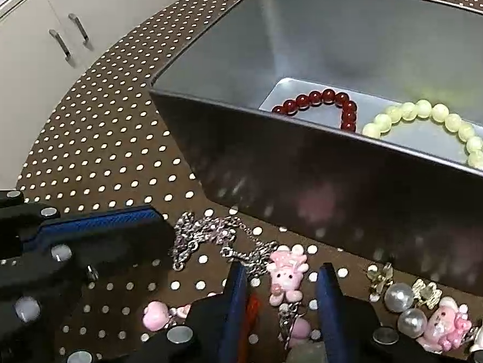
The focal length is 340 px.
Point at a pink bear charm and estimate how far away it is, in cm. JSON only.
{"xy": [288, 265], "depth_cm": 13.2}
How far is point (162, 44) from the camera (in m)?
0.27
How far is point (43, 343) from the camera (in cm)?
6.3
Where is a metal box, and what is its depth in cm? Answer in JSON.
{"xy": [403, 199], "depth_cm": 9.0}
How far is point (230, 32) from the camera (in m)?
0.14
